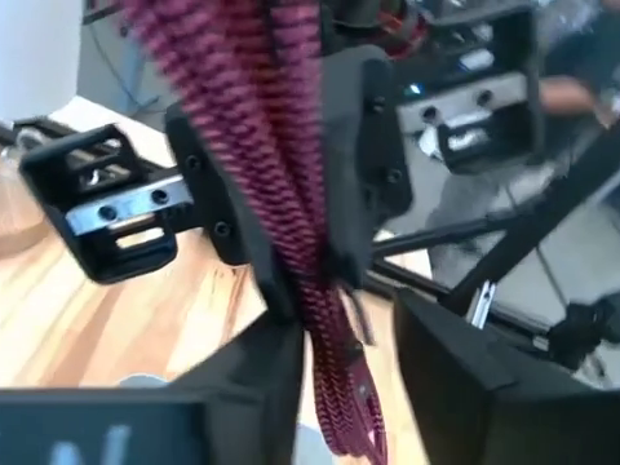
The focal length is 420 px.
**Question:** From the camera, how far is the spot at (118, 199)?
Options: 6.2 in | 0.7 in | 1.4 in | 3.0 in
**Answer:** 6.2 in

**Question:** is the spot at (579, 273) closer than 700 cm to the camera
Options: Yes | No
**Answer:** Yes

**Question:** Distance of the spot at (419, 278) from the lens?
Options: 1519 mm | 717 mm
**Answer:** 717 mm

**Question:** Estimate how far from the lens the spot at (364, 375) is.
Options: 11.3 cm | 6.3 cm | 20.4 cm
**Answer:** 11.3 cm

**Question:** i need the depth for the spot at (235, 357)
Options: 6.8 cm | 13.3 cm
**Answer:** 6.8 cm

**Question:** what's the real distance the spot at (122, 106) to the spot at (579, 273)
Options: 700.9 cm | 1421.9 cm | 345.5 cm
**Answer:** 345.5 cm

